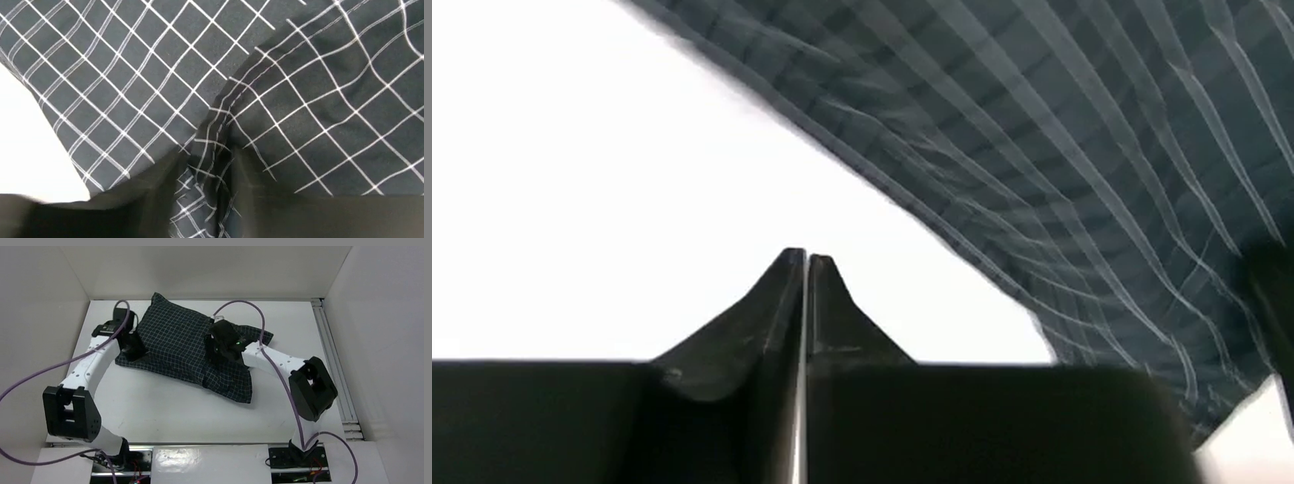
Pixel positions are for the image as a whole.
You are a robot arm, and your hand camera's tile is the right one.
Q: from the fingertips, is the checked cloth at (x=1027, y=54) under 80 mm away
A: no
